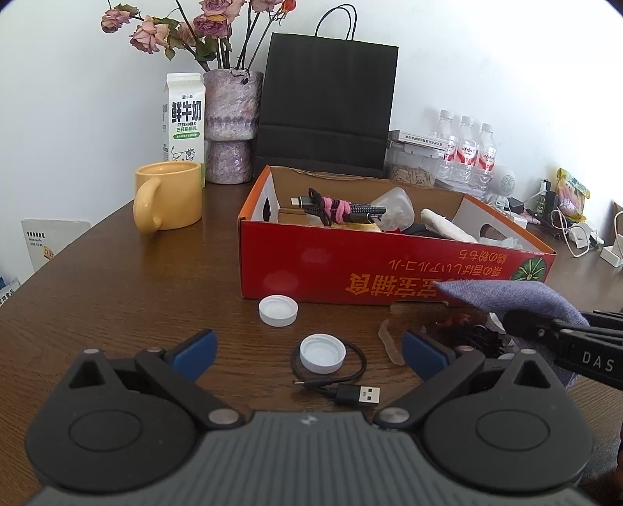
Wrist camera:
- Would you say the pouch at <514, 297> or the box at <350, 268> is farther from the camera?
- The box
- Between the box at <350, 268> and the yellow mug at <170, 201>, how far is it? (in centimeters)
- 24.5 centimeters
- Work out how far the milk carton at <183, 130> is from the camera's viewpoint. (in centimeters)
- 46.1 centimeters
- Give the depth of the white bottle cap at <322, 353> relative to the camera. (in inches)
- 7.3 inches
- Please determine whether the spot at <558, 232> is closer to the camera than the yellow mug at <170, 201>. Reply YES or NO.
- NO
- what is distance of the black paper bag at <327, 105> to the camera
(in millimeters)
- 501 millimeters
